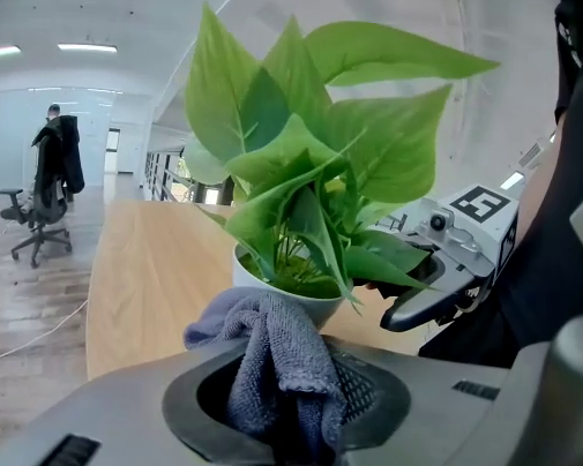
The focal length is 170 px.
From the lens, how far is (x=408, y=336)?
279 millimetres

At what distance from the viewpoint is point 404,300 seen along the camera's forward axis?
124 mm

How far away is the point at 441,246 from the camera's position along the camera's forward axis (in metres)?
0.156

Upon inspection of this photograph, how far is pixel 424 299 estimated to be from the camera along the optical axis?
0.118 metres

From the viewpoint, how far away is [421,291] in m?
0.124

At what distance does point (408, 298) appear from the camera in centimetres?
12.5

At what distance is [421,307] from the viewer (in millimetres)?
113

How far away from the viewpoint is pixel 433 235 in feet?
0.553
